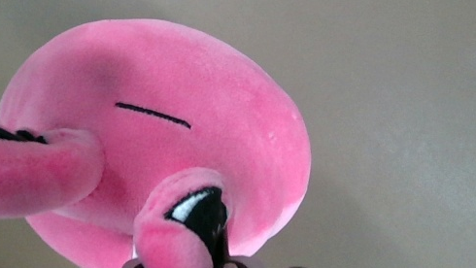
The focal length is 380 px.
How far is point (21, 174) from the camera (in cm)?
12.8
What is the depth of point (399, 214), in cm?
49.7
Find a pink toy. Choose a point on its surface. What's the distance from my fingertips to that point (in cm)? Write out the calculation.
Where the fingertips would meet: at (198, 239), depth ≈ 16.4 cm
Pink toy: at (156, 119), depth ≈ 16.0 cm
Ahead = object depth - fingertip depth = 16.0 - 16.4 = -0.4 cm
Right of the fingertips ≈ -1.7 cm
Down from the fingertips ≈ -5.2 cm
Straight-line distance = √(ahead² + right² + down²) = √((-0.4)² + (-1.7)² + (-5.2)²) = 5.5 cm
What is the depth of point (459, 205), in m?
0.48
